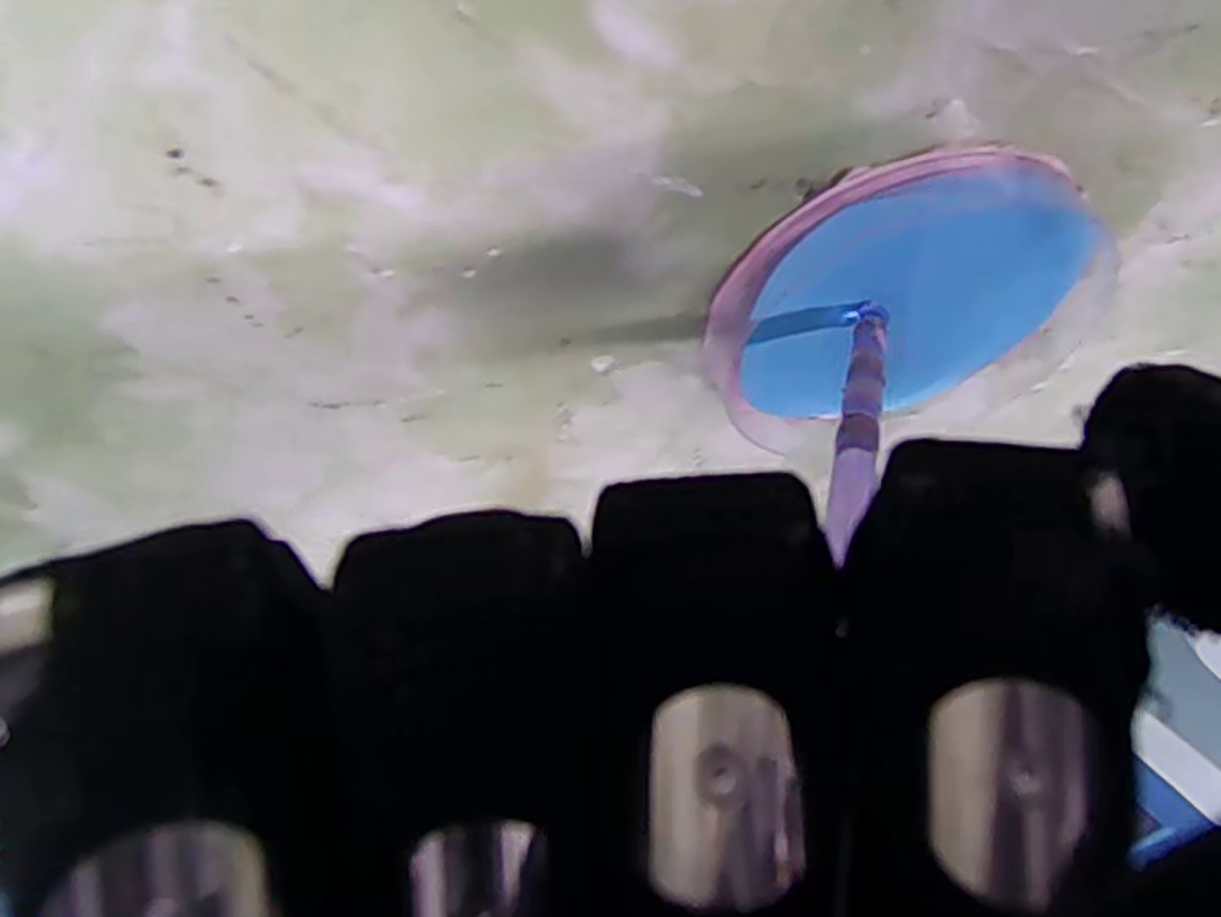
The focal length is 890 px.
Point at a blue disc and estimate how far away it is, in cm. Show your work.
Position in the image: (965, 247)
Endpoints: (740, 375), (1079, 206)
Span in the image = √((1079 − 740)² + (375 − 206)²) = 379 px
True span ≈ 7.9 cm
Distance = focal length × true span ÷ span in the image = 890 × 7.9 ÷ 379 = 18.6 cm
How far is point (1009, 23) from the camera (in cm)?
14.2
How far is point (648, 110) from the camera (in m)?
0.139
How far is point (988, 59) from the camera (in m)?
0.148
